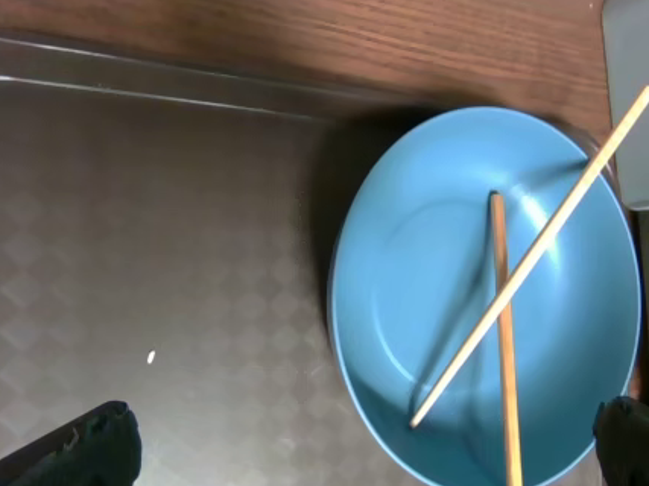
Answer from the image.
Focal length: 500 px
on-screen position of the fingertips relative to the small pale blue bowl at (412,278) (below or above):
below
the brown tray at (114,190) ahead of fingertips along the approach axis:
0.146 metres
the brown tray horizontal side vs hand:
left
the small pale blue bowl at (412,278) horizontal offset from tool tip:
0.028 metres to the right
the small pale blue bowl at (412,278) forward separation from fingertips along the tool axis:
0.181 metres
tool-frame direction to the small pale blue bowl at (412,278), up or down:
down
